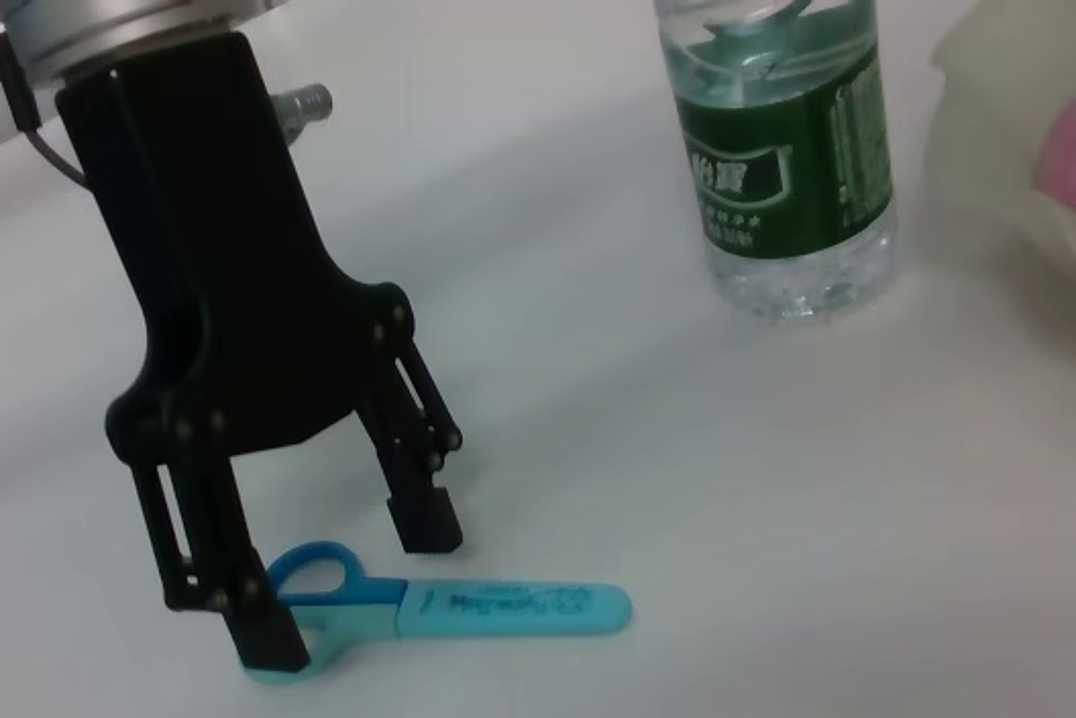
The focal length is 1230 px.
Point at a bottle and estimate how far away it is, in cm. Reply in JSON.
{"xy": [775, 76], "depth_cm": 33.7}
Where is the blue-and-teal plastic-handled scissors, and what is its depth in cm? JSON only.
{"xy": [371, 610], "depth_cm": 36.2}
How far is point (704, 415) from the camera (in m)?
0.385
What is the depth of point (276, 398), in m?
0.300
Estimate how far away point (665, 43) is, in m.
0.352
